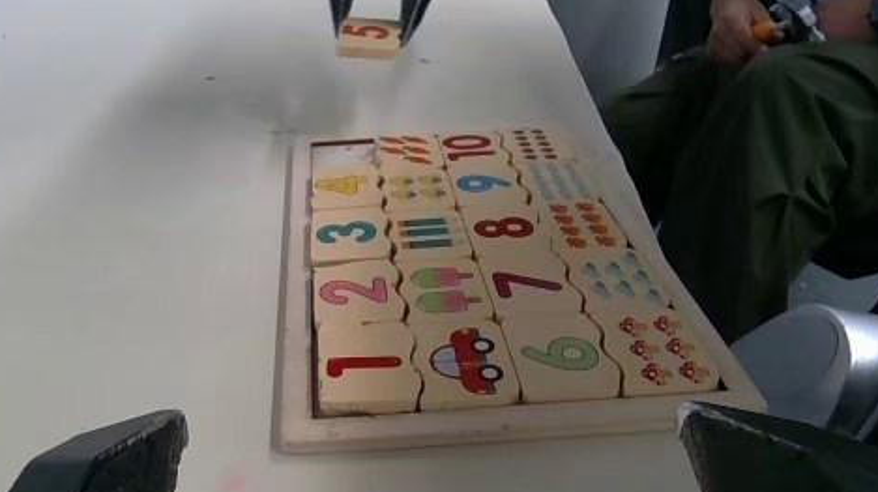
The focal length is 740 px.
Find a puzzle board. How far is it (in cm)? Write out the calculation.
Position in the image: (480, 298)
Edges: (286, 298), (675, 274)
Apparent size = √((675 - 286)² + (298 - 274)²) = 390 px
Physical size ≈ 12.9 cm
Distance from the camera = focal length · physical size / apparent size = 740 · 12.9 / 390 = 24.5 cm
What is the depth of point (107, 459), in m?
0.08
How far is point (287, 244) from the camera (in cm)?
27.2
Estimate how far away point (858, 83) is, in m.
0.88
